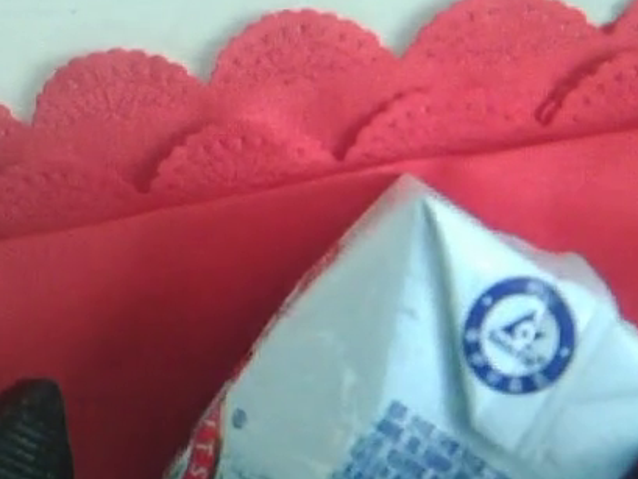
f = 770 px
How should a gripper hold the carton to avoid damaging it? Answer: Gently, without squeezing hard
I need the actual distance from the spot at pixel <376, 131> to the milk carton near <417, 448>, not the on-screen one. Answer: 0.061 m
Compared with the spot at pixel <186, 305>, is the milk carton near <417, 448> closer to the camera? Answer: yes
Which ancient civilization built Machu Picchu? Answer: The Inca
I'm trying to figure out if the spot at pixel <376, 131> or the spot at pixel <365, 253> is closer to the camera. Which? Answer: the spot at pixel <365, 253>
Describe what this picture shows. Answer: A crumpled white and blue carton lies on red fabric with scalloped edges, with a dark ridged gripper tip at the lower left.
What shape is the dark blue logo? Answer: A circle
